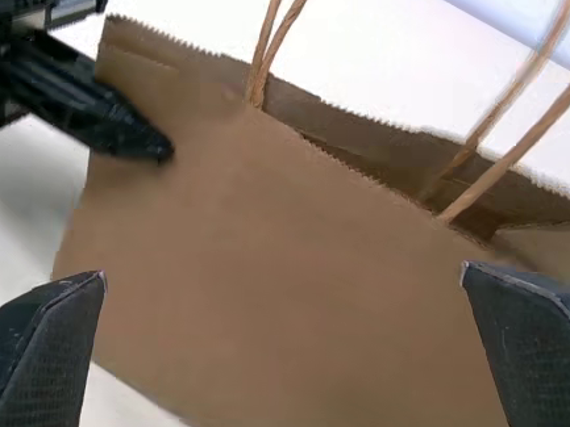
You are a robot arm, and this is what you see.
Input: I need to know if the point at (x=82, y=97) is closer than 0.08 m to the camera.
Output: Nope
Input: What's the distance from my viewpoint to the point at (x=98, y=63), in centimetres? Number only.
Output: 19.5
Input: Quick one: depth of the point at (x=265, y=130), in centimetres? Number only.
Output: 17.8
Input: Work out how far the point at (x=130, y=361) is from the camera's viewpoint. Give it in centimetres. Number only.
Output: 22.5
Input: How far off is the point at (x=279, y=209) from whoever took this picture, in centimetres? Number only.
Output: 18.1
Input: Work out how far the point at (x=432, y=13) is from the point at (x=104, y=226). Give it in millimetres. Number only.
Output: 525
